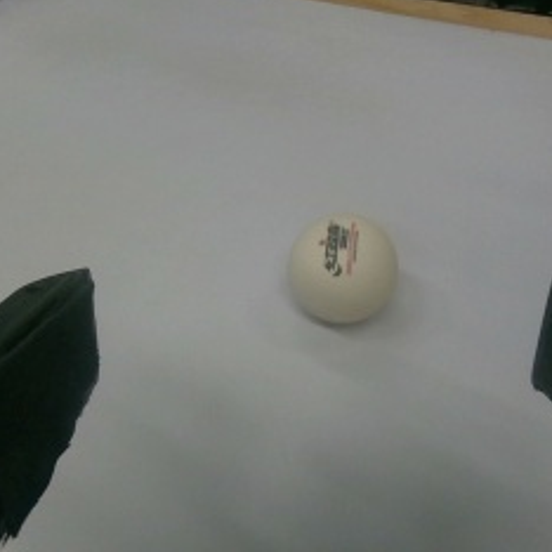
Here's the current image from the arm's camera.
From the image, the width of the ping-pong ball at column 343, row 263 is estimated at 3.8 cm.
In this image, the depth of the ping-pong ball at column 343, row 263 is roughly 17.2 cm.
